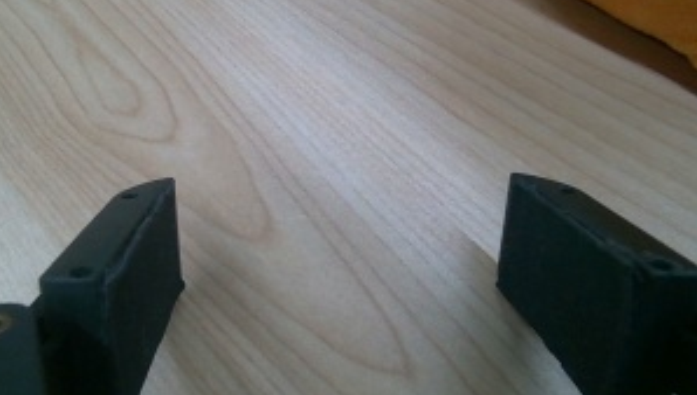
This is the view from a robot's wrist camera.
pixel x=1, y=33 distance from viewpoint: 136 mm
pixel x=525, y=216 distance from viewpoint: 86 mm
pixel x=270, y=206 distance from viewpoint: 114 mm
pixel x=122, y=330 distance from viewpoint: 62 mm
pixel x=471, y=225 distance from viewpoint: 115 mm
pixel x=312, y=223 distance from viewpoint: 113 mm
